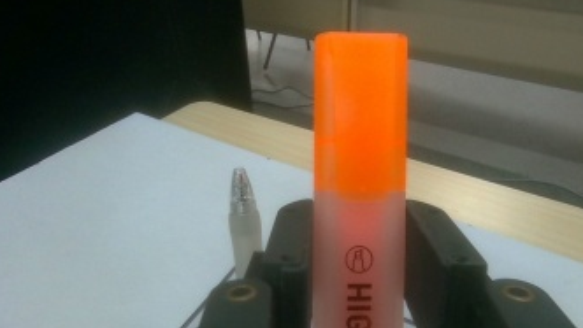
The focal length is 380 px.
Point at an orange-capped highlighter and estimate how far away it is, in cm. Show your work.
Pixel: (359, 60)
Edge pixels: (315, 224), (403, 224)
Size in the image = 403 - 315 = 88 px
Actual size ~ 1.9 cm
Depth = focal length * actual size / size in the image = 380 * 1.9 / 88 = 8.2 cm
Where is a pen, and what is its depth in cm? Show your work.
Pixel: (246, 234)
Edge pixels: (229, 224), (258, 220)
Size in the image = sqrt((258 - 229)**2 + (224 - 220)**2) = 29 px
Actual size ~ 1.1 cm
Depth = focal length * actual size / size in the image = 380 * 1.1 / 29 = 14.4 cm
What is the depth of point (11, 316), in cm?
24.9
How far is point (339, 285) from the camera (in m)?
0.08
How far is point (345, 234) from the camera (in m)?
0.08
